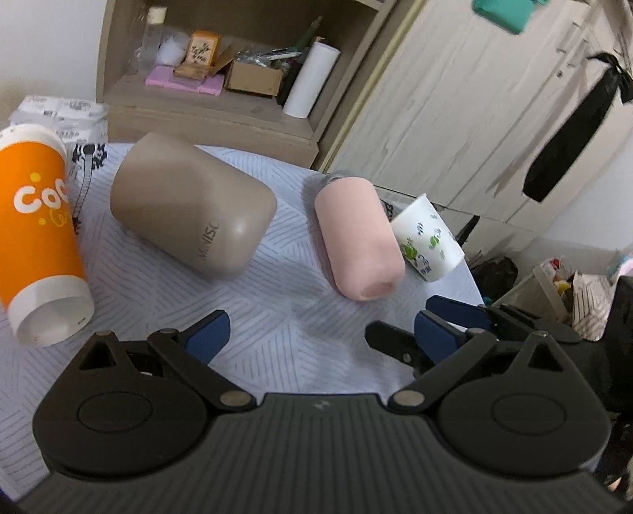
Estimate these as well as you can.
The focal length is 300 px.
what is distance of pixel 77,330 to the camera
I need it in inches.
5 in

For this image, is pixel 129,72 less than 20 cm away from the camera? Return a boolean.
false

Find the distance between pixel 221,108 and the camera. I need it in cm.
52 cm

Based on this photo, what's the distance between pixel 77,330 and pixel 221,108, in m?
0.51 m

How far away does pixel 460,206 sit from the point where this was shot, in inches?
31 in

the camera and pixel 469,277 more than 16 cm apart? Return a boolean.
true

